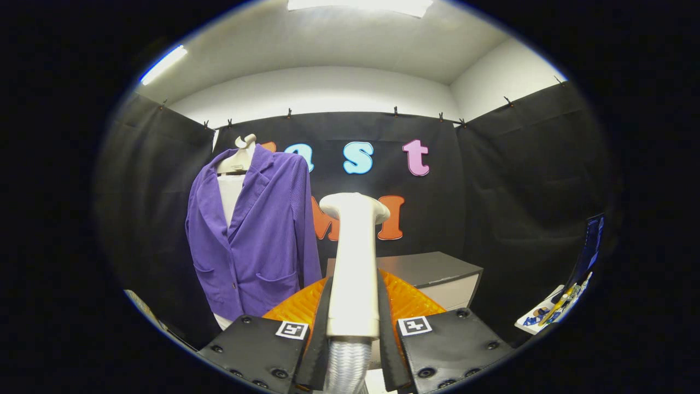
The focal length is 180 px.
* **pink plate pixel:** Not in frame.
* **measured depth of the cream-white garment steamer:** 12 centimetres.
